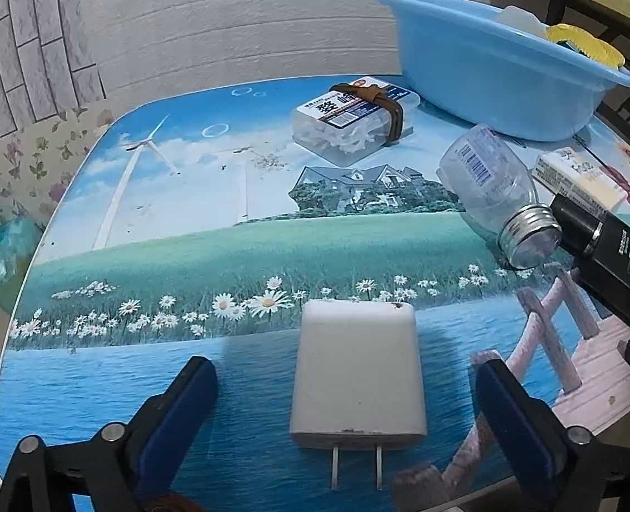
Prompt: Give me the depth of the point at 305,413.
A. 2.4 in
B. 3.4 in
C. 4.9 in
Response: B

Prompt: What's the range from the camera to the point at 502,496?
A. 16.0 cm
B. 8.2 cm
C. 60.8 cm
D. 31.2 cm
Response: B

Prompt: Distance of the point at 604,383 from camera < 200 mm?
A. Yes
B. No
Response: A

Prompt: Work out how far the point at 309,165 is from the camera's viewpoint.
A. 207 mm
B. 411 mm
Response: A

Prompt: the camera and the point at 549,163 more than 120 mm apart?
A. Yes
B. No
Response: A

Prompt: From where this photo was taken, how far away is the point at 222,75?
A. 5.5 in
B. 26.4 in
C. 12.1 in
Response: B

